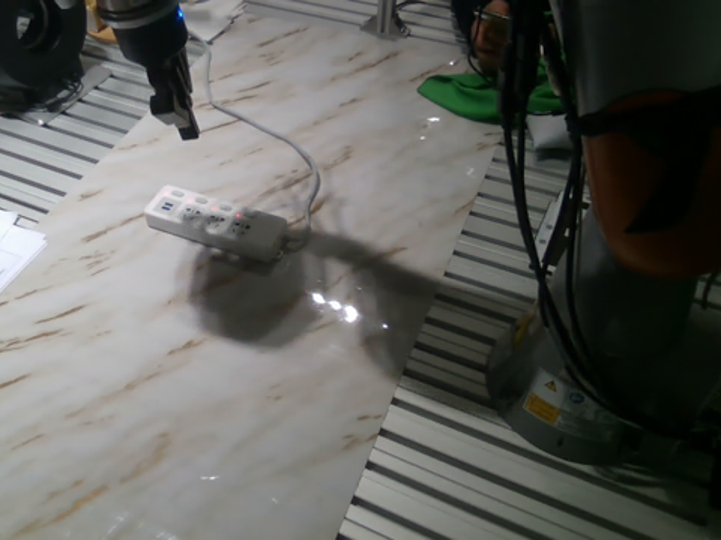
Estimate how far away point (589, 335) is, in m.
0.672
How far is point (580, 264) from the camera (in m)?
0.686
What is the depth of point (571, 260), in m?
0.693
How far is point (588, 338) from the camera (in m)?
0.673
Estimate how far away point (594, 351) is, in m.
0.676
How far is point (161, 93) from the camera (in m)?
0.745
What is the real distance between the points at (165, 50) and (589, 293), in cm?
49.5
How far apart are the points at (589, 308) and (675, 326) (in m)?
0.078
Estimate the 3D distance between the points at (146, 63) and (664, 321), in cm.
57.8
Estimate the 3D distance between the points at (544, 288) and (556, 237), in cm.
5.6
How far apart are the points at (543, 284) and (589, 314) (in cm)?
6.0
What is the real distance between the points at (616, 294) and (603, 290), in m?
0.013
